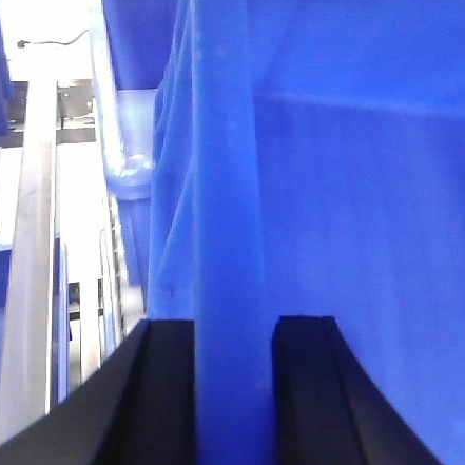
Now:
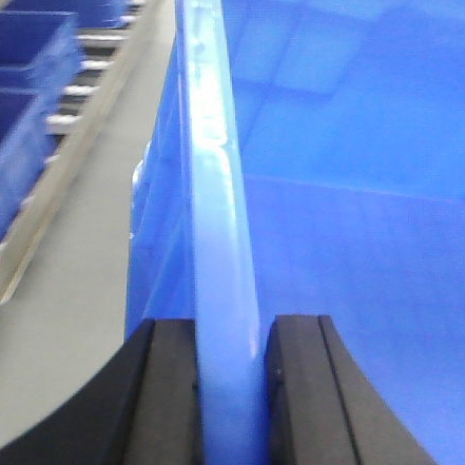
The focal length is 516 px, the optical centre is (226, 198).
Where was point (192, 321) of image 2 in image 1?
on the gripper
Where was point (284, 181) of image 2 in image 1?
[361, 322]
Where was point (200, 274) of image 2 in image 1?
moved
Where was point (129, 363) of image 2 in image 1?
on the gripper
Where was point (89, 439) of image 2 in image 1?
on the gripper
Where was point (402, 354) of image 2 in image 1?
out of view
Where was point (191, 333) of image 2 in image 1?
on the gripper
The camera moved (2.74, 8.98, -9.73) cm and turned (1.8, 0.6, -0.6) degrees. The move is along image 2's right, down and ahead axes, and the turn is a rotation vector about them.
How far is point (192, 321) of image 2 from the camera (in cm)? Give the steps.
Match in image 1: it moves with the camera, so can't triangulate
Depth: about 10.9 cm
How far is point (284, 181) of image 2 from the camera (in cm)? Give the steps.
Match in image 1: (361, 322)
Lens distortion: small
Without the rotation = (361, 322) rotated by (-1.8, -0.6, 0.6) degrees = (355, 340)
Disparity in y = 340 - 181 = 159 px
Pixels from centre = 340 - 198 = 142 px
Depth = (focal length * move down - pixels from centre * move ahead) / disparity = (516 * 8.98 - 142 * (-9.73)) / 159 = (4633.68 - (-1381.66)) / 159 = 6015.34 / 159 = 37.8 cm
